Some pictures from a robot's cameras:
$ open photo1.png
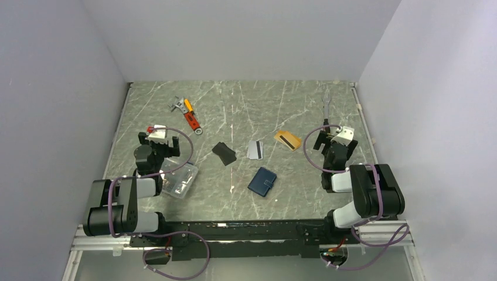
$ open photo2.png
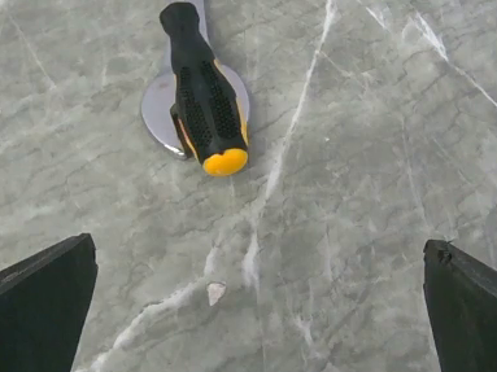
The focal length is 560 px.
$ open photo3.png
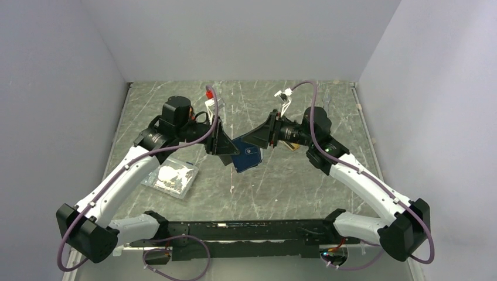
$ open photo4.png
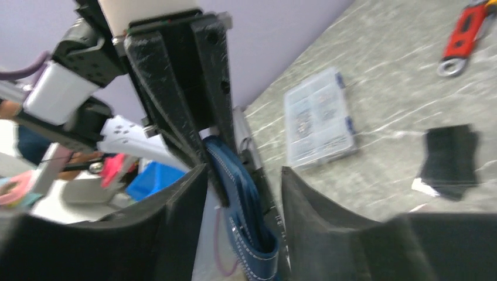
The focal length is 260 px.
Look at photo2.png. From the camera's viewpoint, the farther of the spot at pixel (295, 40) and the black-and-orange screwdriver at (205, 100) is the spot at pixel (295, 40).
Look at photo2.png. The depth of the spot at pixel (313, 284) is 8 in.
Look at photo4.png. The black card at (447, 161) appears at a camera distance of 14 in.
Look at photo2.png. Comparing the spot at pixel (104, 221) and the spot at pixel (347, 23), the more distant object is the spot at pixel (347, 23).
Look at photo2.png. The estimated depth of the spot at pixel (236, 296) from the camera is 8 in.
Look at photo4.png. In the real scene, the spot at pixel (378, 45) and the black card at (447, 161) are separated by 12 in, point to point.
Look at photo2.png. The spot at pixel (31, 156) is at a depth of 10 in.
